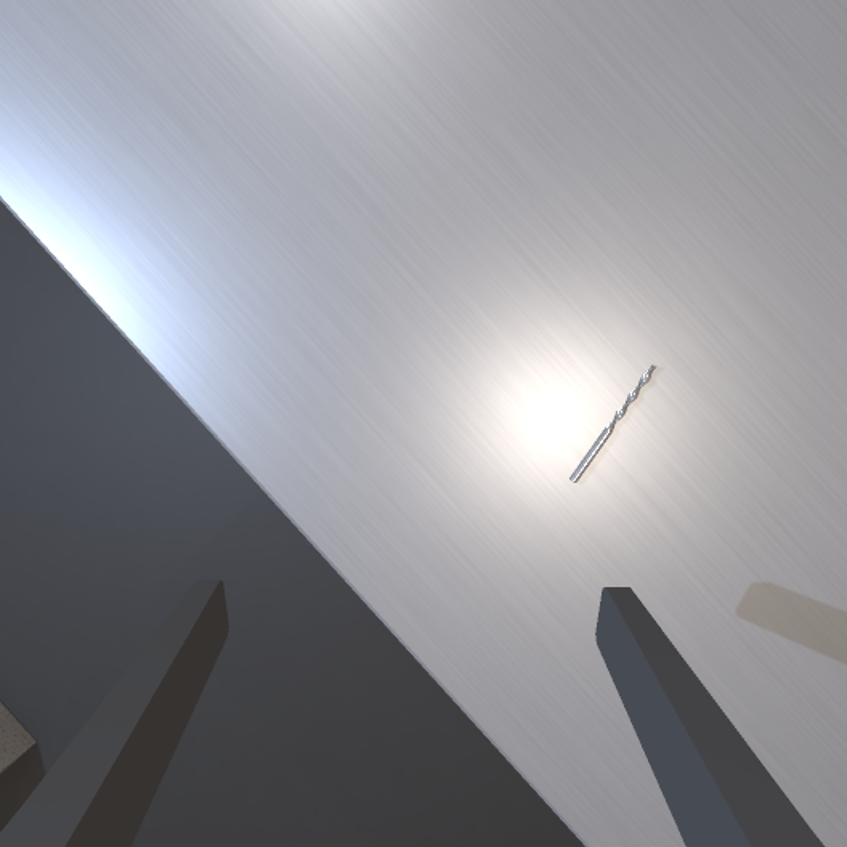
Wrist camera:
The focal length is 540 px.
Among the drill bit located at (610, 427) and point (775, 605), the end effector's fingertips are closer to the drill bit located at (610, 427).
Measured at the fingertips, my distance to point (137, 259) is 191 mm.
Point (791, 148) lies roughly 221 mm from the fingertips.
